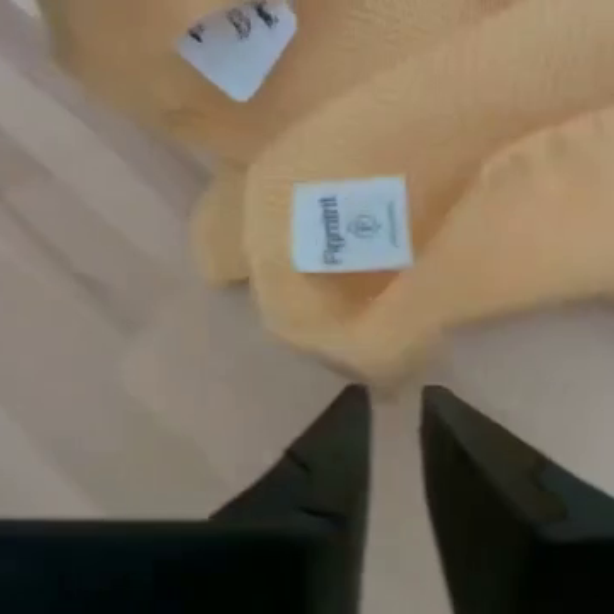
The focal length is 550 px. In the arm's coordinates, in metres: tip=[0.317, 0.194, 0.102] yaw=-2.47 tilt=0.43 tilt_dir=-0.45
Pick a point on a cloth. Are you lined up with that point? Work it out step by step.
Cloth: pixel (604, 161)
Going straight down, the gripper lands at: (427, 365)
Error right in the picture: about 0.054 m
Error up in the picture: about 0.065 m
Picture right, in the arm's axes = (cos(yaw), sin(yaw)) = (cos(-2.47), sin(-2.47)) = (-0.783, -0.622)
Picture up, in the arm's axes = (-sin(yaw), cos(yaw)) = (0.622, -0.783)
Move = error right * picture right + error up * picture up = 0.054 * (-0.783, -0.622) + 0.065 * (0.622, -0.783) = (-0.002, -0.084) m
New position = tip + move = (0.317, 0.194) + (-0.002, -0.084) = (0.315, 0.110) m
Length of the move = sqrt((-0.002)^2 + (-0.084)^2) = 0.084 m
Lined up (within 0.02 m)? 0.084 >= 0.02, so no
